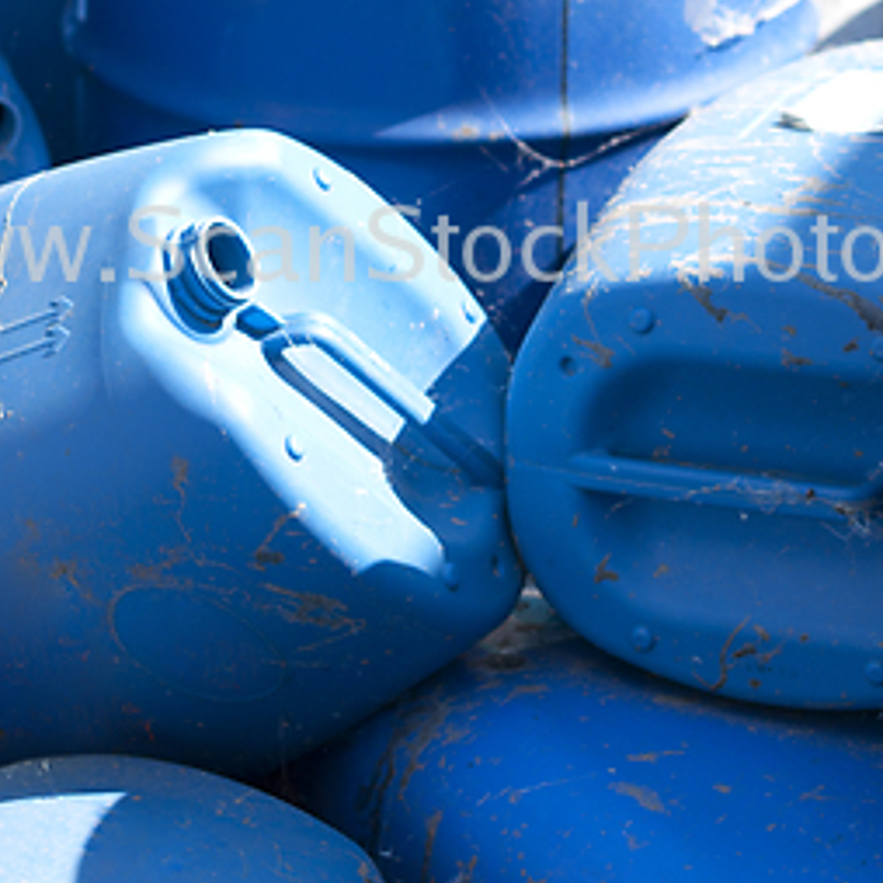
The blue jerry can seen at (745, 394) appears at a camera distance of 1.75 meters.
